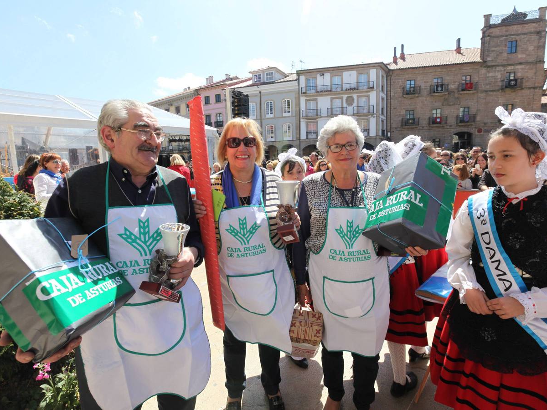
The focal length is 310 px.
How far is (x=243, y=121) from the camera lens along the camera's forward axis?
6.97 ft

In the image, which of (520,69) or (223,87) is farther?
(223,87)

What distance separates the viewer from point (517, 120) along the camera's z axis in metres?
1.52

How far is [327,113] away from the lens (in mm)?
31812

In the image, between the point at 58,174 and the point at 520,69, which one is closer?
the point at 58,174

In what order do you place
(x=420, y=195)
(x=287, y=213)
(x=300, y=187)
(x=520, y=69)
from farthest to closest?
(x=520, y=69)
(x=300, y=187)
(x=287, y=213)
(x=420, y=195)

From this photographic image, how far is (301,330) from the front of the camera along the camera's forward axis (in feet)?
6.68

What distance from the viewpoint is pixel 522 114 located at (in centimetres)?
153

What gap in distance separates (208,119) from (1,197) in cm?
3803

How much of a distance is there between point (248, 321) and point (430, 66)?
115ft

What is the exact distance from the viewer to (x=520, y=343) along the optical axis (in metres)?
1.50

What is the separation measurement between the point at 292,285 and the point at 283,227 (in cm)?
53

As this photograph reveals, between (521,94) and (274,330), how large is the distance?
3641cm

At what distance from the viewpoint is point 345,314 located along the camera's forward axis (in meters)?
2.00

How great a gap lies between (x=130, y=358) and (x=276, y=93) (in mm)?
33441

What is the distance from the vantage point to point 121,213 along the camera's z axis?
152 centimetres

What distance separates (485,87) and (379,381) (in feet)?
115

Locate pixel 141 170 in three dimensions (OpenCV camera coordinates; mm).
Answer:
(-688, -183, 1636)

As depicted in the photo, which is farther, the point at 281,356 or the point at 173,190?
the point at 281,356

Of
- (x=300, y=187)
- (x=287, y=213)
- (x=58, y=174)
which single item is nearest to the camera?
(x=287, y=213)

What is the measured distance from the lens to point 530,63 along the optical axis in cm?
2796

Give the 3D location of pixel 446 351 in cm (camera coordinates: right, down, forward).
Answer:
(101, 85, 183)

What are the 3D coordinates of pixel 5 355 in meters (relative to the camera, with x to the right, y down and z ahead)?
(-1.67, 0.93, 1.94)
